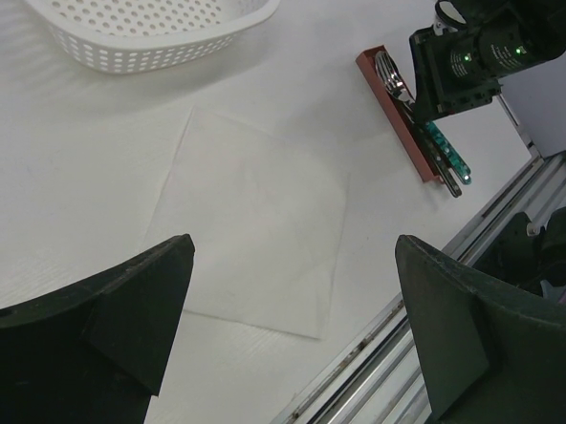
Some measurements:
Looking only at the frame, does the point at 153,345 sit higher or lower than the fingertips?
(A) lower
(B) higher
A
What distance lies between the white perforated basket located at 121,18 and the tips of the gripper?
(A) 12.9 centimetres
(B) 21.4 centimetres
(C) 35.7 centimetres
C
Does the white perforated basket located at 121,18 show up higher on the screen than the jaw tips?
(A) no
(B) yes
B
